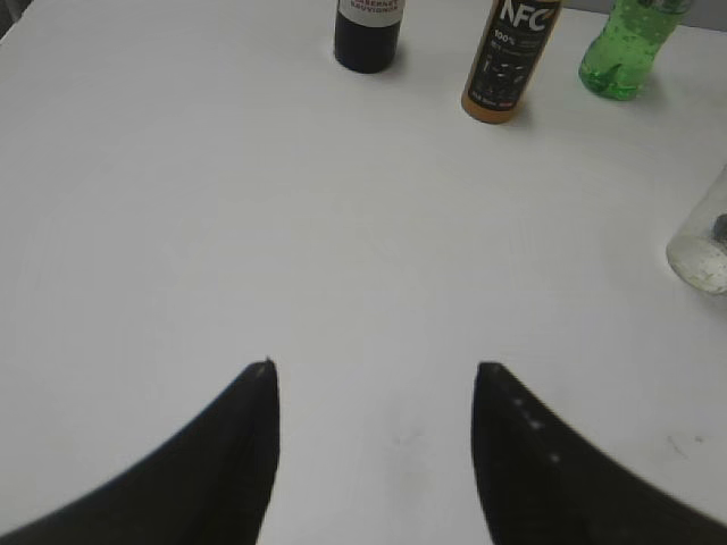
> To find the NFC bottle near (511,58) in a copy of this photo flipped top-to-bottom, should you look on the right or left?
right
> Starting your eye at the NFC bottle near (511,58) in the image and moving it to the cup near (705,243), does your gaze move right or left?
right
